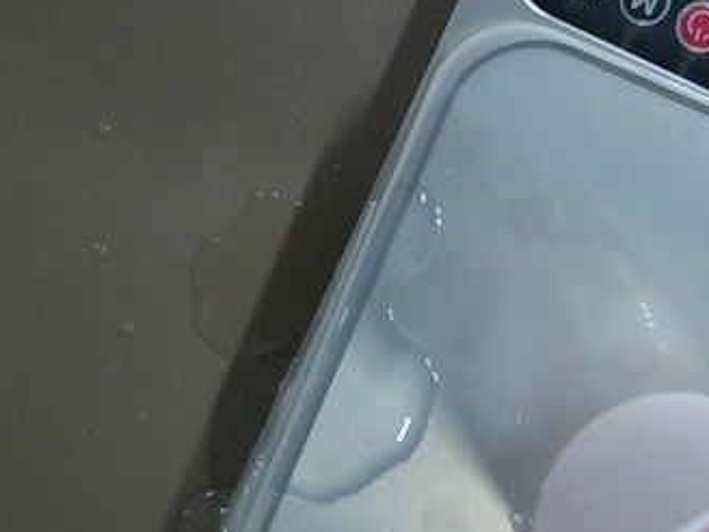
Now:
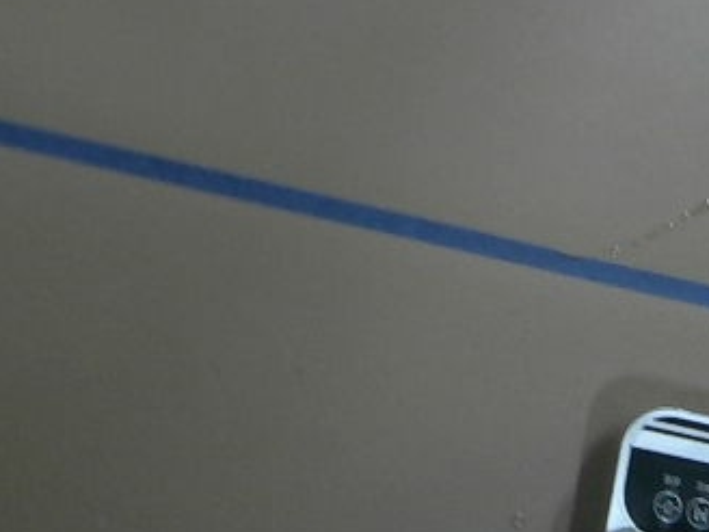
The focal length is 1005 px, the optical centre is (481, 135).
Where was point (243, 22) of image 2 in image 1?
out of view
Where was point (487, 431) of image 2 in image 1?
out of view
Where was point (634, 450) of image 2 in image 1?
out of view
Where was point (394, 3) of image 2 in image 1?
out of view
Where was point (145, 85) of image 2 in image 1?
out of view
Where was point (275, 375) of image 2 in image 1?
out of view
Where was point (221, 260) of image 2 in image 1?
out of view
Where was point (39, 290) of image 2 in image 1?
out of view
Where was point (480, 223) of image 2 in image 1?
out of view
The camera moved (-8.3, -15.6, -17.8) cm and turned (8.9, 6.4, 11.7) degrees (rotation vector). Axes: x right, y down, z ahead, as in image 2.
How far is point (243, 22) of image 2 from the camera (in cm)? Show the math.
Match in image 1: out of view, so can't triangulate
Estimated depth ~ 42.7 cm
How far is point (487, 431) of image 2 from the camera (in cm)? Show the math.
Match in image 1: out of view, so can't triangulate
Estimated depth ~ 42.5 cm
